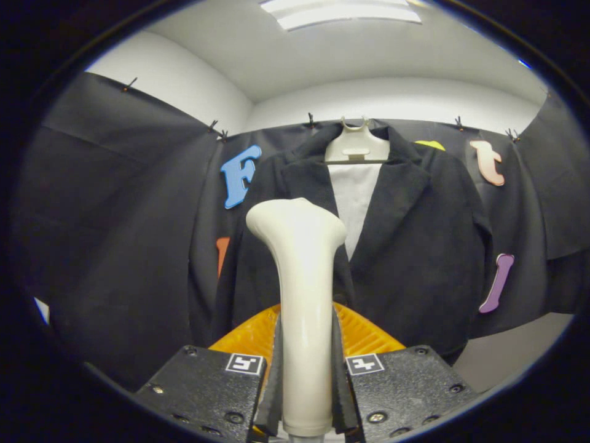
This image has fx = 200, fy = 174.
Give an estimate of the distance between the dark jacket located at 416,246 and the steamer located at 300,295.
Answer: 17.8 centimeters
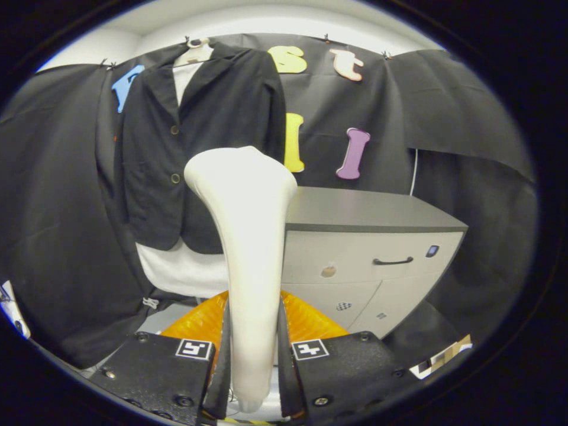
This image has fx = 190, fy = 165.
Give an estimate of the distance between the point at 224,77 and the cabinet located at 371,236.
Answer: 50.8 centimeters
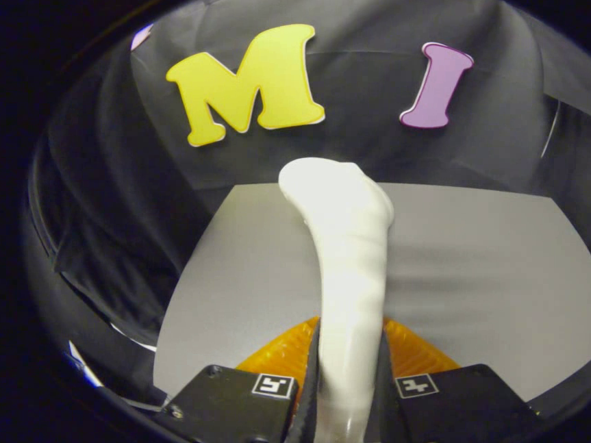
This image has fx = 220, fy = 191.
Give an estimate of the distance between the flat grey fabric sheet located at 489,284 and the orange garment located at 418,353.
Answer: 14.0 centimeters
